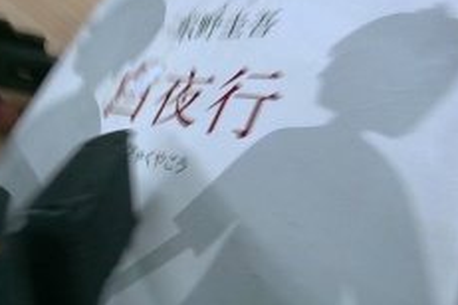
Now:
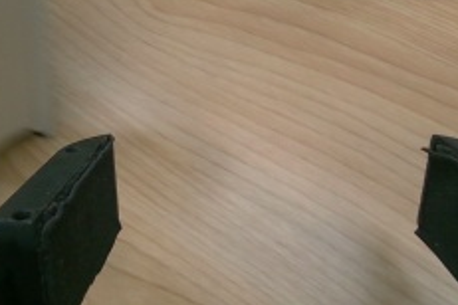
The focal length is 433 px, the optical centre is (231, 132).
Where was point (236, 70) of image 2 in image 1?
hidden
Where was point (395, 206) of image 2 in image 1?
out of view
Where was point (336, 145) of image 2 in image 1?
out of view
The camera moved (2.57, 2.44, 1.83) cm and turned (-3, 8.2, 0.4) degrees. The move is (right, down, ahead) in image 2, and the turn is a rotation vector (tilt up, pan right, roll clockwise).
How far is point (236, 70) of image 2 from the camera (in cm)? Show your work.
Match in image 1: hidden, so can't triangulate
Depth by eye ≈ 16.6 cm
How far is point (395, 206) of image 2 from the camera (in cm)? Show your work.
Match in image 1: out of view, so can't triangulate
Depth by eye ≈ 13.5 cm
